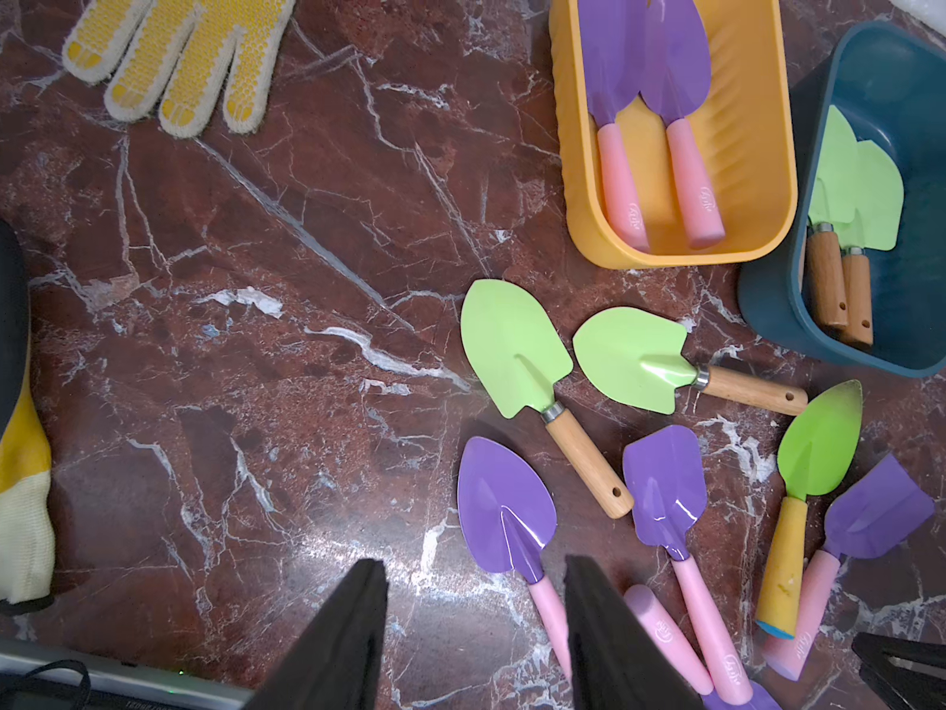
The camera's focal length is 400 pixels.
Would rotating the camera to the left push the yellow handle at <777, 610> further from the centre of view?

yes

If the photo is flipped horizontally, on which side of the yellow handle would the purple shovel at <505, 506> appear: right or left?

right

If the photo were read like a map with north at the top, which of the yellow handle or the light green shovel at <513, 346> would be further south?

the yellow handle

